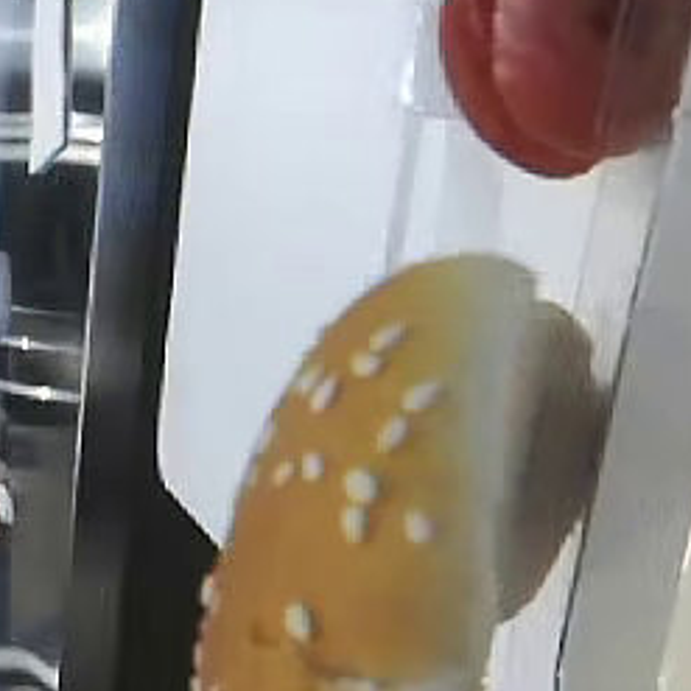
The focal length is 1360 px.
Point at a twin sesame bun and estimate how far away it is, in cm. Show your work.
Location: (412, 499)
Edges: (226, 553), (489, 647)
Apparent size = sqrt((489 - 226)**2 + (647 - 553)**2) = 279 px
Actual size ~ 2.0 cm
Depth = focal length * actual size / apparent size = 1360 * 2.0 / 279 = 9.7 cm
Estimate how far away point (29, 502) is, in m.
1.092
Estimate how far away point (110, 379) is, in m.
0.870
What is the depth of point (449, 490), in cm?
9.3
